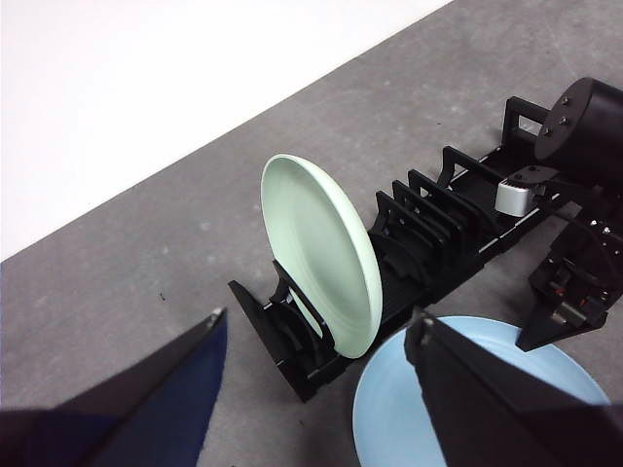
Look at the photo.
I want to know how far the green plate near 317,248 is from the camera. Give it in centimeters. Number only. 45.2
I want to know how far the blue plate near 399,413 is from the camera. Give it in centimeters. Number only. 40.9
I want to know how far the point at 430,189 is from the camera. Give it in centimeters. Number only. 47.7
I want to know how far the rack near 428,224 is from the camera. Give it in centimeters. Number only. 45.0
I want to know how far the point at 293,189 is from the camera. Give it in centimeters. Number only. 44.6
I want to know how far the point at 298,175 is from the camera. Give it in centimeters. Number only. 41.9
